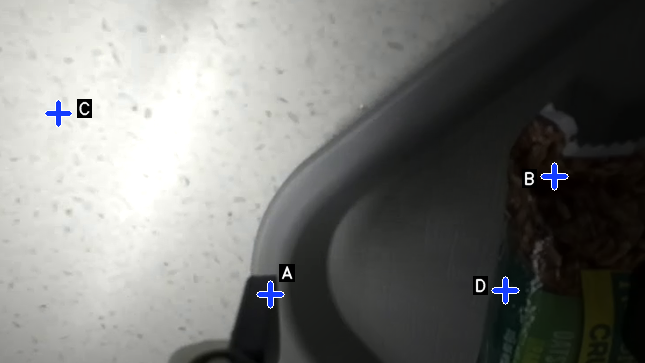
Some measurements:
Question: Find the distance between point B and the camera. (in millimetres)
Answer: 151

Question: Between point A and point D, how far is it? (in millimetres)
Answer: 63

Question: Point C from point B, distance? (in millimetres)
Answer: 147

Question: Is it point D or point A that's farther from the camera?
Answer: point D

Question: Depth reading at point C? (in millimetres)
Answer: 204

